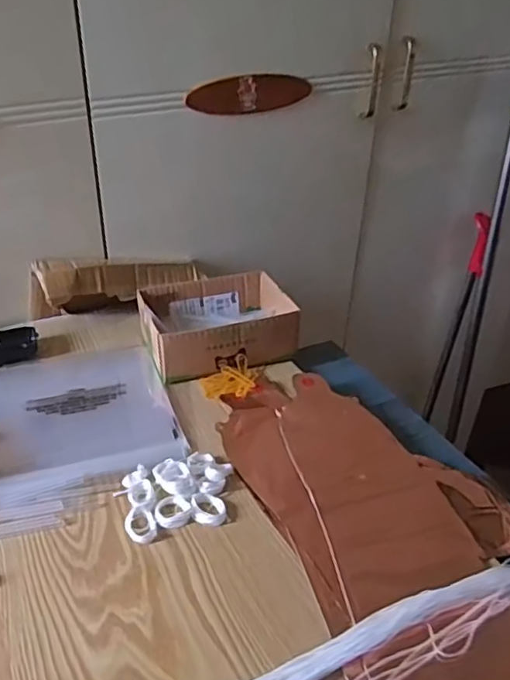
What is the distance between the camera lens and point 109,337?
80.8 cm

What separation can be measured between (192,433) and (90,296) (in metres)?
0.290

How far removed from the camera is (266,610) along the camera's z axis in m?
0.479

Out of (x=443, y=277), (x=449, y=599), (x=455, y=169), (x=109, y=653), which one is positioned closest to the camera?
(x=109, y=653)

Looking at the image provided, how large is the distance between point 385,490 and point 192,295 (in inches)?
14.76

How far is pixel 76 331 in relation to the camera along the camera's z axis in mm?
812

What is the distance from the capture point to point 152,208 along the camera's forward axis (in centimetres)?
87.6

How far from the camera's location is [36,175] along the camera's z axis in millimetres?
766

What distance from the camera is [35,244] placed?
806 millimetres

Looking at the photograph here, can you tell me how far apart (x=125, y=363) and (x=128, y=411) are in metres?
0.104

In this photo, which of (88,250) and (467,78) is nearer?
(88,250)

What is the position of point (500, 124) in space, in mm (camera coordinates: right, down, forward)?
(418, -370, 1060)

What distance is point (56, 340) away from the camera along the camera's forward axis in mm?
794

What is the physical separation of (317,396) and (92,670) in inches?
14.96

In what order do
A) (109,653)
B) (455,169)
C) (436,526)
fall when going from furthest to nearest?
(455,169), (436,526), (109,653)

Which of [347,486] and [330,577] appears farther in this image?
[347,486]

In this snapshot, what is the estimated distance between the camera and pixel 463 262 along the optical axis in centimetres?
123.6

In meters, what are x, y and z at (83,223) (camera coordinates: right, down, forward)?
(-0.246, -0.167, 0.830)

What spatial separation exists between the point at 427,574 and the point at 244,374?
31.8 cm

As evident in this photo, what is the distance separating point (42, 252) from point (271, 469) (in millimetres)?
459

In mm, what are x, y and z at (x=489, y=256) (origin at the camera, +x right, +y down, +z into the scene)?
(458, -163, 1206)

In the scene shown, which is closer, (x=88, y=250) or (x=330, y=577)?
(x=330, y=577)

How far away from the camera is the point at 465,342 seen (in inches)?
51.88
